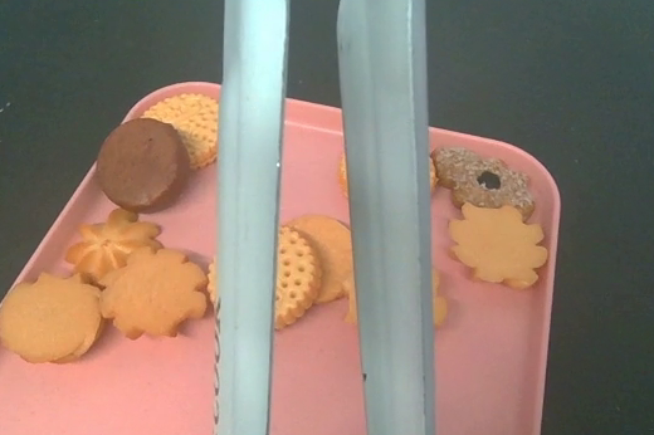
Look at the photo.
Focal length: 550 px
From the camera's view, which side of the orange cookie located at 498,250 faces away from the dark brown cookie located at 144,157, right or left, so a sideways reach there won't hit the dark brown cookie located at 144,157? Answer: right
Zoomed in at the top of this image and scrolling down, which of the dark brown cookie located at 144,157 or the orange cookie located at 498,250 comes into view first? Answer: the dark brown cookie
After a left-right flip of the image, is the orange cookie located at 498,250 to the left or right of the dark brown cookie located at 144,157? Answer: left
